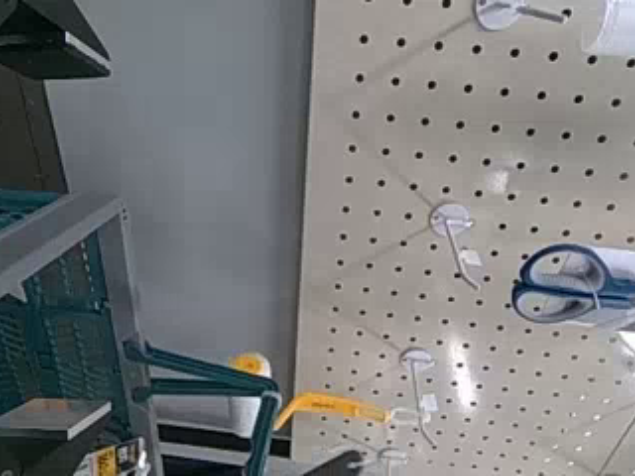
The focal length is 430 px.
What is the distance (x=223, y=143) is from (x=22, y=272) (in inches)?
9.58

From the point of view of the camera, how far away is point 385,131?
36.5 cm

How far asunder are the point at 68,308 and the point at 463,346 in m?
0.38

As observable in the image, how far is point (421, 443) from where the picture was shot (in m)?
0.54

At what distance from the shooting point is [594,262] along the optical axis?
30.6 centimetres

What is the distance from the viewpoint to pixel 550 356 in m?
0.46

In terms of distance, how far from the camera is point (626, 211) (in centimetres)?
37.3

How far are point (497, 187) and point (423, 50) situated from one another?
0.438 feet

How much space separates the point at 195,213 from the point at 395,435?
1.211 feet

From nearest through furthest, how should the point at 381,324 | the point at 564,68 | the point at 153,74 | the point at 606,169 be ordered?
1. the point at 564,68
2. the point at 606,169
3. the point at 153,74
4. the point at 381,324

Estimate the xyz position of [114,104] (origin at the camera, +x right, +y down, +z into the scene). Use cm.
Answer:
(-19.4, -12.8, 41.2)

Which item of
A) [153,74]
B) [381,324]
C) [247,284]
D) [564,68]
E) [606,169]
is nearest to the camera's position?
[564,68]

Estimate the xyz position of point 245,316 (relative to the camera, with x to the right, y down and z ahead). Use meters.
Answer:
(-0.086, 0.093, 0.513)

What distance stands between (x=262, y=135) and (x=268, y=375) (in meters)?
0.24

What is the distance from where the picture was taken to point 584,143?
0.35 metres

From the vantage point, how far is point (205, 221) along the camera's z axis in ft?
1.50

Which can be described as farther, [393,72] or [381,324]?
[381,324]

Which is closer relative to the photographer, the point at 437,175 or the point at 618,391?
the point at 437,175

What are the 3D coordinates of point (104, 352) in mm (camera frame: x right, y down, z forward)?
(-170, 91, 343)

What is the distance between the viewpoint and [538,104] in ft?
1.12

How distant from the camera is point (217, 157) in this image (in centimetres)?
42.3

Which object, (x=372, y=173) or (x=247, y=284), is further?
(x=247, y=284)

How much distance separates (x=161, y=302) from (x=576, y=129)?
0.46m
